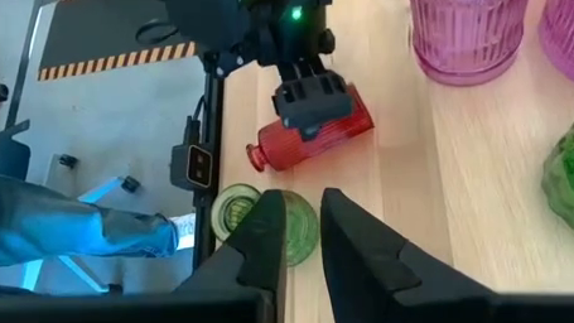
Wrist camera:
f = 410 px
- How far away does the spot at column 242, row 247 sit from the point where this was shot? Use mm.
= 71
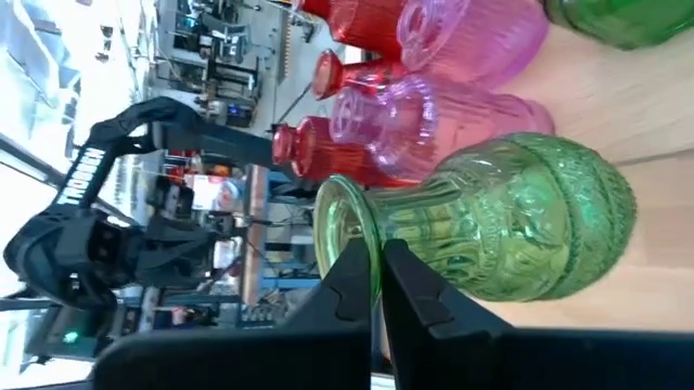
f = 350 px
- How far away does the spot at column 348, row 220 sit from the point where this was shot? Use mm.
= 123
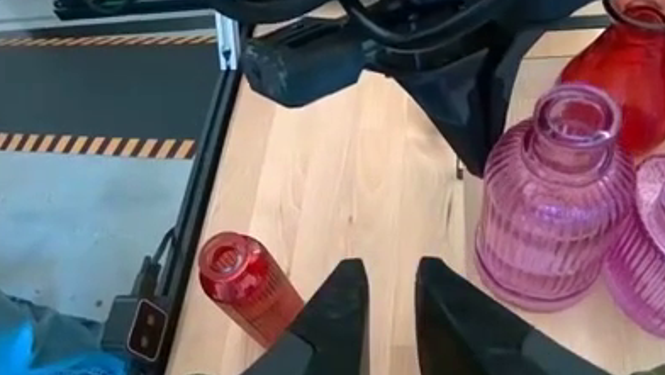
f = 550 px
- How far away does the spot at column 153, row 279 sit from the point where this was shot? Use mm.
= 478
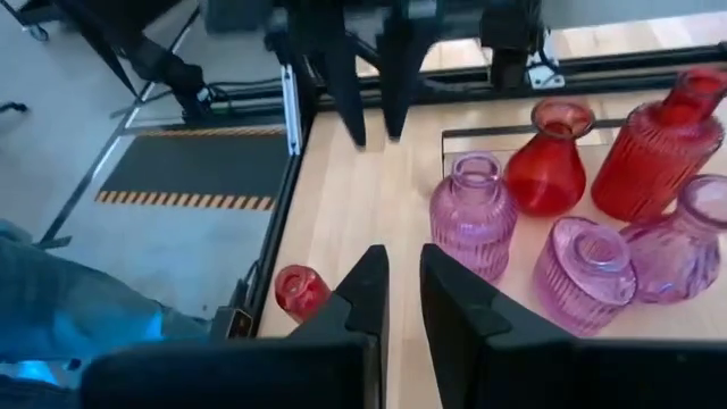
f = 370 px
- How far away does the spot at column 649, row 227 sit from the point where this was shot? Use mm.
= 246
